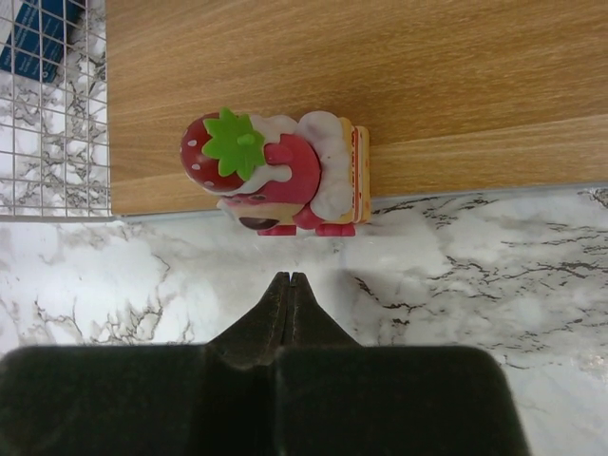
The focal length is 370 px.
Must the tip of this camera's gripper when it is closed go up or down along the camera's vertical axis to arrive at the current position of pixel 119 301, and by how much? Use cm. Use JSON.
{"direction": "down", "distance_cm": 2.8}

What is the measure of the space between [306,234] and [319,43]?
8.3cm

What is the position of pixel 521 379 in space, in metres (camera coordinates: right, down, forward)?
(0.079, 0.055, 0.135)

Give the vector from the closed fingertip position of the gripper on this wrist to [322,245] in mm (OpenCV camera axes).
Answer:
(13, -12, 23)

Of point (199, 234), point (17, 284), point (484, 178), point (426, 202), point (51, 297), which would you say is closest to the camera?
point (484, 178)

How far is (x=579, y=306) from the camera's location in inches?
4.97

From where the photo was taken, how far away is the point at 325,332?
8.5cm

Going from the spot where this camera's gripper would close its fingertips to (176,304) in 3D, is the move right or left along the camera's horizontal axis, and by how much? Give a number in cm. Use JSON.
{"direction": "left", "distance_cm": 7.1}

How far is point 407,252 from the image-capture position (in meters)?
0.154

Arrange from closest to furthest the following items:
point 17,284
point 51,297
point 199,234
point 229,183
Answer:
point 229,183 → point 199,234 → point 51,297 → point 17,284

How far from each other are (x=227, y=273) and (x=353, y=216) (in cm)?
9.3

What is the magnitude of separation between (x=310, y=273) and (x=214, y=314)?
0.066 m

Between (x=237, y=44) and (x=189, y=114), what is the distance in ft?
0.140

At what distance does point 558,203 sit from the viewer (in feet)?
0.421

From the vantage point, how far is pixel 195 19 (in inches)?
7.43

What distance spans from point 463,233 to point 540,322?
0.134 feet

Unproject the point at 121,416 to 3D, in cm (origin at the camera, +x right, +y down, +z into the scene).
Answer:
(-1.5, 1.5, 3.0)

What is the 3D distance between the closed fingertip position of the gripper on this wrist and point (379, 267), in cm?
3.9

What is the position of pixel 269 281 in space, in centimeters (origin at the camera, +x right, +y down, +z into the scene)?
(-1.9, 2.6, 18.7)

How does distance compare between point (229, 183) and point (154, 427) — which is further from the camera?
point (229, 183)

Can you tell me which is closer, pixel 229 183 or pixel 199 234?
pixel 229 183

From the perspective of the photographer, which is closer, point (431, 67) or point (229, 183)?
point (229, 183)

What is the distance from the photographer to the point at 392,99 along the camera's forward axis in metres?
0.141

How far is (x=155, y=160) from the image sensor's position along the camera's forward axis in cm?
20.5

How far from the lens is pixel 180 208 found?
197mm

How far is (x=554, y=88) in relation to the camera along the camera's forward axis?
0.383ft

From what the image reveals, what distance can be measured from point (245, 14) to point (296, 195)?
111 millimetres
